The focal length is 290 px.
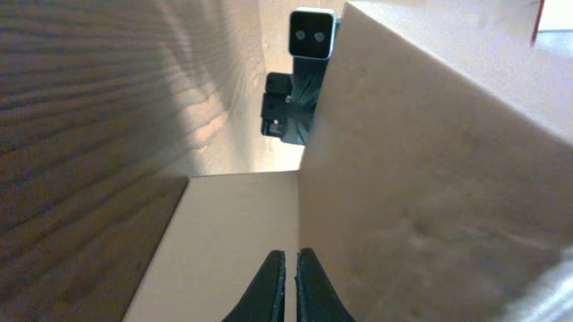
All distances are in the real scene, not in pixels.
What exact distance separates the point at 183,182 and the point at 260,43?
705 mm

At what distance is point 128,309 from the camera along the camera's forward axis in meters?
0.169

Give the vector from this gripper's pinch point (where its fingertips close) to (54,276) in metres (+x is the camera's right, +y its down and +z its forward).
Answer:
(-0.098, 0.015, 0.026)

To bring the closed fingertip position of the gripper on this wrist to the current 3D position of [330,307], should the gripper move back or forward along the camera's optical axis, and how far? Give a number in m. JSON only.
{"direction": "back", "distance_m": 0.037}

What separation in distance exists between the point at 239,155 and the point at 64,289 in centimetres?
36.6

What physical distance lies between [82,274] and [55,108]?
0.078 m

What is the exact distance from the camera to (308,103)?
0.260 m

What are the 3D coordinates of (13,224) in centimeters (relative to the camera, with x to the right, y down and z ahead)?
(-10.1, 2.3, 10.6)

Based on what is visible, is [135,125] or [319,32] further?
[319,32]

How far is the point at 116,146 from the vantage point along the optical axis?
0.168m

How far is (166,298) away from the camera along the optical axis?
0.172 meters

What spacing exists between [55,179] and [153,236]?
3.53 inches

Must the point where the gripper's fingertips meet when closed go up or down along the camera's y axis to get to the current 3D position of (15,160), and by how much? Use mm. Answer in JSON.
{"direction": "up", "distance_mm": 34}

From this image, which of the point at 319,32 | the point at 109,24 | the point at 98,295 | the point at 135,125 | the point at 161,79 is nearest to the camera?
the point at 98,295

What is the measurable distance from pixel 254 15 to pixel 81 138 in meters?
0.733

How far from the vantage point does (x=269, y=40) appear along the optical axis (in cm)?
87.3

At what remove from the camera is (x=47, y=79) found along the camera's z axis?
4.86 inches

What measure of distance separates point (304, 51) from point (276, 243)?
0.183 m

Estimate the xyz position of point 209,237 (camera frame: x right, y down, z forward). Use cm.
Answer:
(-5.6, 5.4, 20.4)

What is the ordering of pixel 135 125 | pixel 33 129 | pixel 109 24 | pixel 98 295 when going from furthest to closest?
pixel 135 125 → pixel 109 24 → pixel 98 295 → pixel 33 129

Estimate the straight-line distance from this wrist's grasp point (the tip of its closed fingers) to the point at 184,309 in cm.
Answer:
10.4

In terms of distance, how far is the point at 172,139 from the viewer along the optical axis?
0.240 m

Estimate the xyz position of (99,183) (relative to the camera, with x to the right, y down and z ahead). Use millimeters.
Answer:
(-99, 12, 152)

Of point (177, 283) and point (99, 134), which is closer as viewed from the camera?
point (99, 134)

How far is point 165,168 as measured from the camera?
22.5 centimetres

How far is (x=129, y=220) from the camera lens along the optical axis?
0.175 metres
